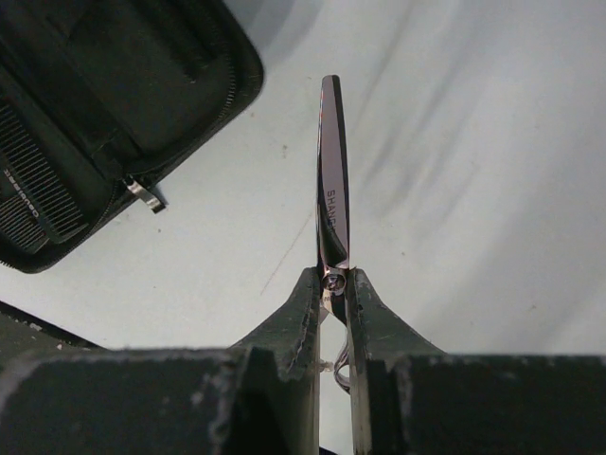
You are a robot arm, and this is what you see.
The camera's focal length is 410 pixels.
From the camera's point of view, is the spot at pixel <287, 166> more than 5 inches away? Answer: Yes.
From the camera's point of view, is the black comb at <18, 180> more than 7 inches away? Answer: Yes.
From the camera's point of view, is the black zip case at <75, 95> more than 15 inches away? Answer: No.
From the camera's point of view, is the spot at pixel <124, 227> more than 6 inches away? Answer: Yes.
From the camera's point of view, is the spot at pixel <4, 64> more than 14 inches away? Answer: No.
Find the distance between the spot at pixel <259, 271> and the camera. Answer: The spot at pixel <259, 271> appears at a camera distance of 26.0 centimetres.
